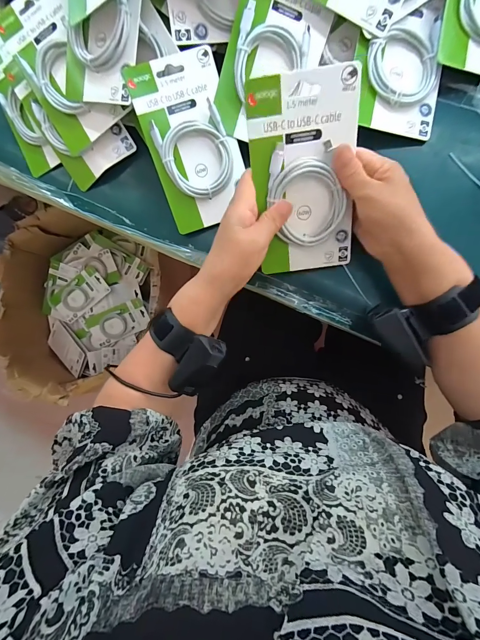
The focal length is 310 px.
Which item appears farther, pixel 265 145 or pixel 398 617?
pixel 265 145

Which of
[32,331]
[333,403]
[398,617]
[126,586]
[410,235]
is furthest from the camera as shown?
[32,331]

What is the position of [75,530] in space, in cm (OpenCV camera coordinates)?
(-11.3, 14.4, 21.2)

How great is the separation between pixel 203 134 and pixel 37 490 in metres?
0.39

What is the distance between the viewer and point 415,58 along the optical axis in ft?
1.12

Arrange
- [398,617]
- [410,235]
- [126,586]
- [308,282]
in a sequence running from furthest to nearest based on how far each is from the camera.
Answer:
[308,282], [410,235], [126,586], [398,617]

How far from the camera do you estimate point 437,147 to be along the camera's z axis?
349 mm

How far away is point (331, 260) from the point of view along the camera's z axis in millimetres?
353

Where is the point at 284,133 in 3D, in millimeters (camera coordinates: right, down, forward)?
(41, -173, 286)

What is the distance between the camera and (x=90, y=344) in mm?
978

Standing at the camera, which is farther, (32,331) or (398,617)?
(32,331)

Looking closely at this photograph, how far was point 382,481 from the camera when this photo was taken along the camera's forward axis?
0.748 feet

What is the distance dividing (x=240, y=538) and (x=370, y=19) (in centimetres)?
48.9

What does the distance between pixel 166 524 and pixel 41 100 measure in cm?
50.3

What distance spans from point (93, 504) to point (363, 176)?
35.2 cm

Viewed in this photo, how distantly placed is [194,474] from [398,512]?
14.7 cm

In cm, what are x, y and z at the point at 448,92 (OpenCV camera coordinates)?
(23.3, -25.5, 34.5)

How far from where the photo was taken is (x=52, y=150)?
16.92 inches

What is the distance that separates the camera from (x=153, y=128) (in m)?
0.35

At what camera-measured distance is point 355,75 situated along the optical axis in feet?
0.86

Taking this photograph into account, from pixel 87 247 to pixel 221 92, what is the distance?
2.634 feet

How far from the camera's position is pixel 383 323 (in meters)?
0.30
